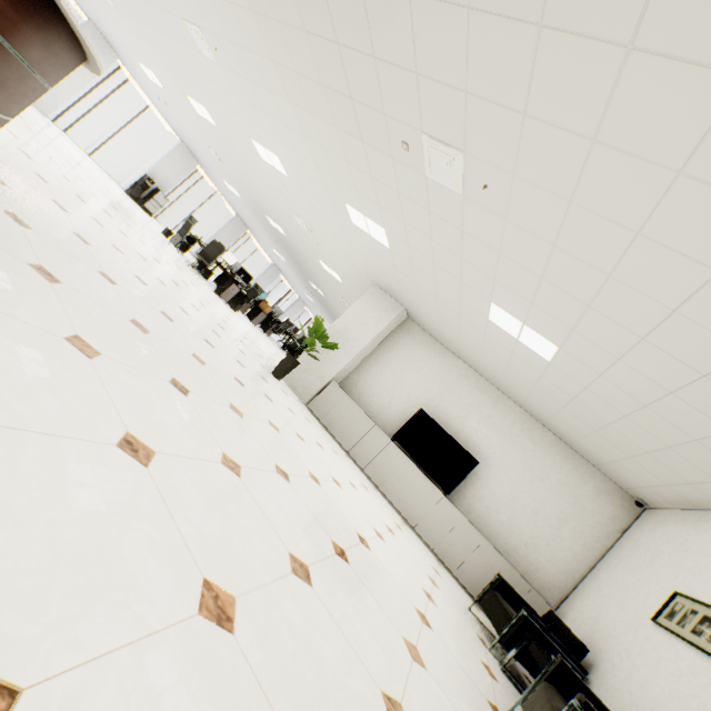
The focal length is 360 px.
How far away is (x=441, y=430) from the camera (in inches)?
265

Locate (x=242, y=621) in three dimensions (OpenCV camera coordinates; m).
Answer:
(-0.41, 0.97, 1.29)

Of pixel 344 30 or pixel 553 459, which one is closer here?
pixel 344 30

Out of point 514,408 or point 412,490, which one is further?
point 514,408

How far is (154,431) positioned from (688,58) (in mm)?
3084

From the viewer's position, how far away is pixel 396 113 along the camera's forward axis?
133 inches

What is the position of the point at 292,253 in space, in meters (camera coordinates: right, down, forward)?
(-2.43, -3.94, 13.77)

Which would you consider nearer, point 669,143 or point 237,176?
point 669,143

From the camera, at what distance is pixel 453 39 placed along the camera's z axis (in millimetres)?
2393

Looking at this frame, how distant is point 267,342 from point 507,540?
9304mm

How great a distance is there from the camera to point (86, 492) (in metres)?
1.18

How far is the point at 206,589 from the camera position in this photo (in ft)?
4.17

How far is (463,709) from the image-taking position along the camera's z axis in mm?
2215

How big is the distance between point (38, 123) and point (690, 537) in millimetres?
14162

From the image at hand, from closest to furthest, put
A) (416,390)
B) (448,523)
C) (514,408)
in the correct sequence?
(448,523), (514,408), (416,390)

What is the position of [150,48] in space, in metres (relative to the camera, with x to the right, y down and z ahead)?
(-4.60, -6.89, 7.98)

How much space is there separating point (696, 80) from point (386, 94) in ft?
7.81

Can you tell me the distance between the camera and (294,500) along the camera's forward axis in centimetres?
267

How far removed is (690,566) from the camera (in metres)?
3.83

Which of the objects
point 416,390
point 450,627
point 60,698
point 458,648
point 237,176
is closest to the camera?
point 60,698

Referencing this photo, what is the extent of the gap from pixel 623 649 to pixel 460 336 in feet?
14.6

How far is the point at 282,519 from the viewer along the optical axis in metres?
2.24

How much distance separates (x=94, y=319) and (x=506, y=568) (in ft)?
20.4
